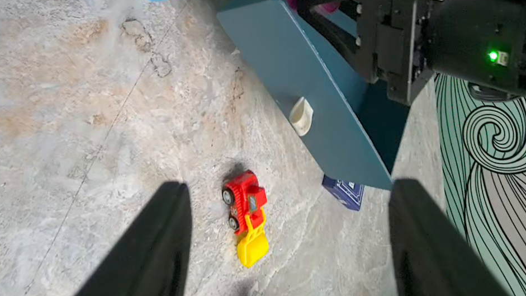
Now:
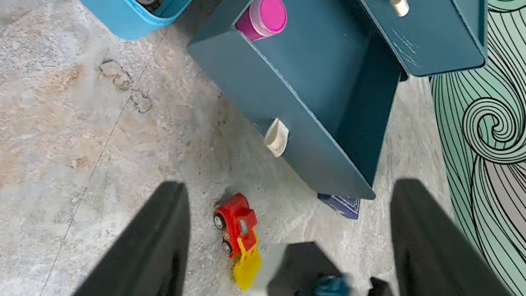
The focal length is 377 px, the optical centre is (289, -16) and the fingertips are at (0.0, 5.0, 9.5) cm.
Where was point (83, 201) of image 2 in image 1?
[97, 159]
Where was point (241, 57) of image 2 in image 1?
[277, 29]
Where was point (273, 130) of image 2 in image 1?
[298, 108]
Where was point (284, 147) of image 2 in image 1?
[308, 127]
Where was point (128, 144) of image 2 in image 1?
[145, 106]
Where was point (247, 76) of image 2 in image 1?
[280, 49]
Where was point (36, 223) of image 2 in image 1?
[50, 175]
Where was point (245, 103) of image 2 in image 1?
[270, 78]
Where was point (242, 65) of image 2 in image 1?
[276, 37]
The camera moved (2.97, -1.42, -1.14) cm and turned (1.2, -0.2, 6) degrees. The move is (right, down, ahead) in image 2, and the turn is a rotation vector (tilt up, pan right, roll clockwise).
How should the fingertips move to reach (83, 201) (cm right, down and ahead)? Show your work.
In image 1: (97, 159)
Lens distortion: small
Without the rotation = (97, 159) rotated by (-1.2, 0.2, -6) degrees = (117, 188)
Disparity in x = 117 - 83 = 34 px
Pixels from centre = 117 - 289 = -172 px
Depth = (focal length * move right - pixels from centre * move ahead) / disparity = (377 * 2.97 - (-172) * (-1.14)) / 34 = (1119.69 - 196.08) / 34 = 923.61 / 34 = 27.2 cm
Right of the camera: about -14.9 cm
Down from the camera: about 14.6 cm
Offset = (right, down, depth) - fingertips = (-14.9, 14.6, 27.2) - (0.0, 5.0, 9.5) = (-14.9, 9.6, 17.7) cm
If I closed now, would that point be between the fingertips? no
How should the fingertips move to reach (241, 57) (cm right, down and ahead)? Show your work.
In image 1: (277, 29)
Lens distortion: small
Without the rotation = (277, 29) rotated by (-1.2, 0.2, -6) degrees = (283, 38)
Disparity in x = 283 - 241 = 42 px
Pixels from centre = 283 - 289 = -6 px
Depth = (focal length * move right - pixels from centre * move ahead) / disparity = (377 * 2.97 - (-6) * (-1.14)) / 42 = (1119.69 - 6.84) / 42 = 1112.85 / 42 = 26.5 cm
Right of the camera: about -3.4 cm
Down from the camera: about 4.8 cm
Offset = (right, down, depth) - fingertips = (-3.4, 4.8, 26.5) - (0.0, 5.0, 9.5) = (-3.4, -0.2, 17.0) cm
If I closed now, would that point be between the fingertips? no
